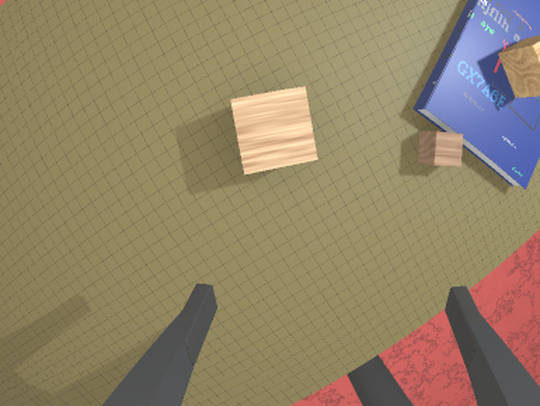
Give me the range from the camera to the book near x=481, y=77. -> 259 millimeters
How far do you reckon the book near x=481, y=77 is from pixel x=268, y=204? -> 228 millimeters
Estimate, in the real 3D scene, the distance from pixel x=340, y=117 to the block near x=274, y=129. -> 80 millimeters
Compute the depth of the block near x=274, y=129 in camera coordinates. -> 225 millimeters
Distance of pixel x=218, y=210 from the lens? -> 284 millimeters
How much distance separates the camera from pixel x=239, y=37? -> 258 millimeters
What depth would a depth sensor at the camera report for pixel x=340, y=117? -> 278 millimeters
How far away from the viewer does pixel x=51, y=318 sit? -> 290 millimeters
